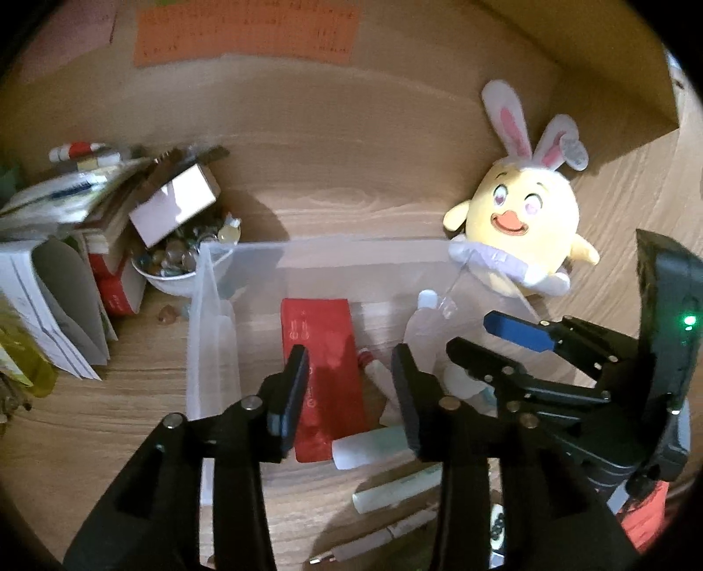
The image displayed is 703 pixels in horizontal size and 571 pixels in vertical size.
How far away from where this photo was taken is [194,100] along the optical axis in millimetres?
172

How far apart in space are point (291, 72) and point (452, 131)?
0.665 feet

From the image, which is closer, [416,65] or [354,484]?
[354,484]

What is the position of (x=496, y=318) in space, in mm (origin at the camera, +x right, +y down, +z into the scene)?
(108, 25, 179)

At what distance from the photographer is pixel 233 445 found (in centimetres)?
5.9

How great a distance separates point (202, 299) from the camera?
0.141 meters

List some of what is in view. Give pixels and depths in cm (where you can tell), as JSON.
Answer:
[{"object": "orange sheet", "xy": [245, 31]}, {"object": "wooden desk", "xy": [352, 184], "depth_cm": 29.5}, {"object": "red packet", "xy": [326, 352], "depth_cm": 19.4}]

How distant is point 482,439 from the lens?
63mm

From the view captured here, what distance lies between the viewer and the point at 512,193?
26.0 centimetres

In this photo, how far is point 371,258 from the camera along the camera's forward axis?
227 mm

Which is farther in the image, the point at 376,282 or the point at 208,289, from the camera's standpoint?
the point at 376,282

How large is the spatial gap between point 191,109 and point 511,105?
0.352 metres

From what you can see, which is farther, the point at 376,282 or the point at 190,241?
the point at 376,282

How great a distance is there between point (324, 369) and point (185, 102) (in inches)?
10.34

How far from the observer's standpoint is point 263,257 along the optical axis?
0.191 meters

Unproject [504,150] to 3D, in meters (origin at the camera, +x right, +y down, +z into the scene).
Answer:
(0.225, -0.195, 0.315)

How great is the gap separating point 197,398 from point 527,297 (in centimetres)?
41.4

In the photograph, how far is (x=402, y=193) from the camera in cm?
32.5
